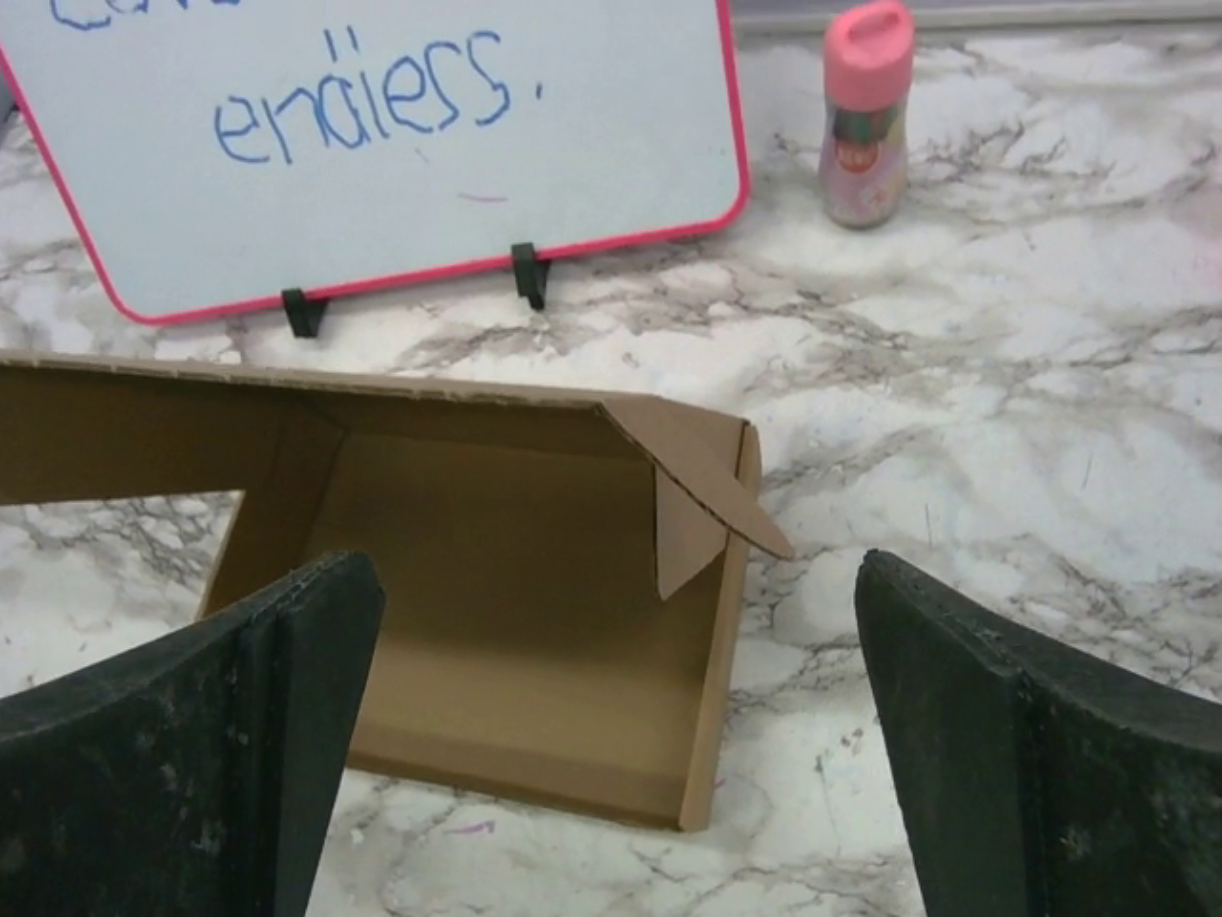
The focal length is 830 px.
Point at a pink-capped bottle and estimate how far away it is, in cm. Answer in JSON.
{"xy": [854, 125], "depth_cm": 41.8}
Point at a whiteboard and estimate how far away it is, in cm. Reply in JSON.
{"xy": [325, 148], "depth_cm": 47.9}
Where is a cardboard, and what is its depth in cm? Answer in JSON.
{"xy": [556, 520], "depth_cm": 45.7}
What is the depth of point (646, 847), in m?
0.388
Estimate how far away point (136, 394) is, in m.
0.346
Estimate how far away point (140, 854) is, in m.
0.080
